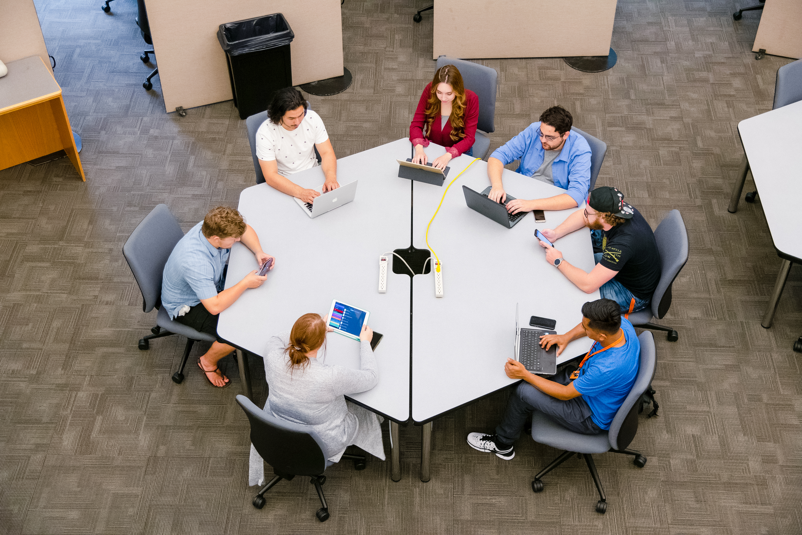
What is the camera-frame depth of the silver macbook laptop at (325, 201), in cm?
373.4
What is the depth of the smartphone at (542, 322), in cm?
325.2
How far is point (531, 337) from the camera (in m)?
3.148
